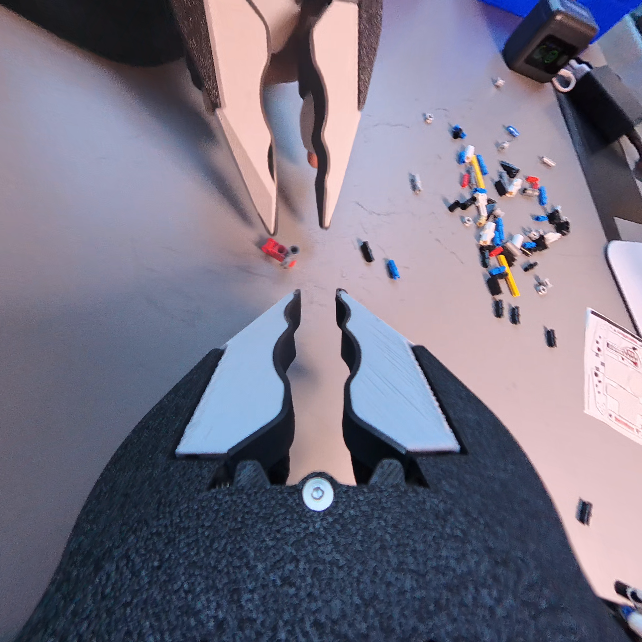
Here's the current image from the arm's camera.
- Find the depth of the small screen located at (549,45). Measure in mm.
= 326
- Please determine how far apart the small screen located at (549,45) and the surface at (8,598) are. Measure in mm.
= 635
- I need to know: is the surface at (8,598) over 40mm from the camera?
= yes
